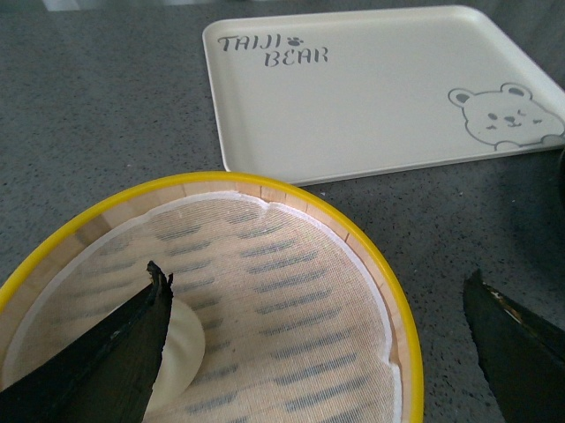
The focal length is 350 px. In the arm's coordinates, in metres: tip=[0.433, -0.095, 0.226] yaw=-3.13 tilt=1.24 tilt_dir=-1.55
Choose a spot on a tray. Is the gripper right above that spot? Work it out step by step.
Tray: at (327, 97)
Going straight down, the gripper lands at: (296, 398)
Offset right in the image ~ 0.038 m
Offset up in the image ~ 0.302 m
Image right, in the arm's axes = (cos(yaw), sin(yaw)) = (cos(-3.13), sin(-3.13)) = (-1.000, -0.012)
Image up, in the arm's axes = (-sin(yaw), cos(yaw)) = (0.012, -1.000)
Move = offset right * image right + offset up * image up = 0.038 * (-1.000, -0.012) + 0.302 * (0.012, -1.000) = (-0.034, -0.302) m
Target = tip + move = (0.433, -0.095) + (-0.034, -0.302) = (0.399, -0.397) m
Distance to move = sqrt((-0.034)**2 + (-0.302)**2) = 0.304 m
Lined up (within 0.02 m)? 0.304 >= 0.02, so no
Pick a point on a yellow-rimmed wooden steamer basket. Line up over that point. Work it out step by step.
Yellow-rimmed wooden steamer basket: at (298, 303)
Going straight down, the gripper lands at: (296, 398)
Offset right in the image ~ 0.002 m
Offset up in the image ~ 0.054 m
Image right, in the arm's axes = (cos(yaw), sin(yaw)) = (cos(-3.13), sin(-3.13)) = (-1.000, -0.012)
Image up, in the arm's axes = (-sin(yaw), cos(yaw)) = (0.012, -1.000)
Move = offset right * image right + offset up * image up = 0.002 * (-1.000, -0.012) + 0.054 * (0.012, -1.000) = (-0.001, -0.054) m
Target = tip + move = (0.433, -0.095) + (-0.001, -0.054) = (0.432, -0.149) m
Distance to move = sqrt((-0.001)**2 + (-0.054)**2) = 0.054 m
Lined up before moving (within 0.02 m)? 0.054 >= 0.02, so no
